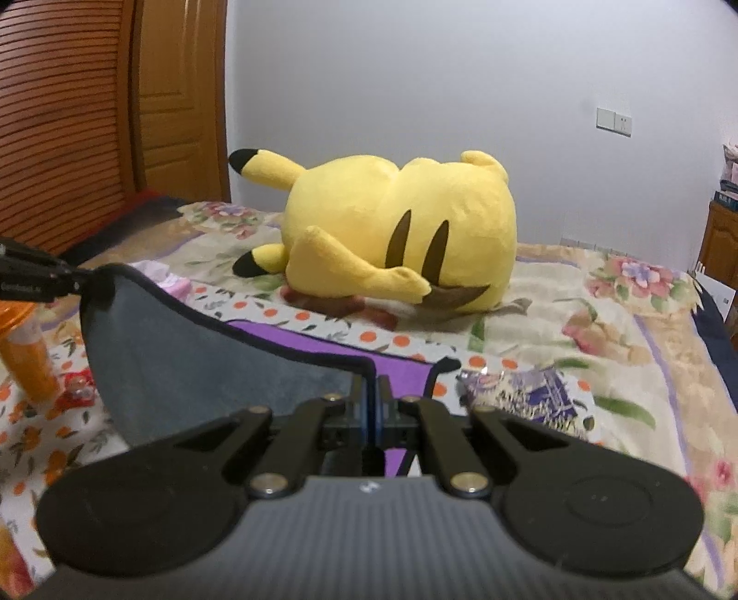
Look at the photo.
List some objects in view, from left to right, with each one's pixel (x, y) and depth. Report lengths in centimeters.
1. wooden door: [178, 106]; 132.1 cm
2. pink tissue pack: [179, 287]; 42.1 cm
3. yellow pikachu plush toy: [428, 232]; 45.6 cm
4. purple snack bag: [540, 396]; 28.9 cm
5. white wall switch: [605, 119]; 103.4 cm
6. white wall switch: [622, 123]; 100.6 cm

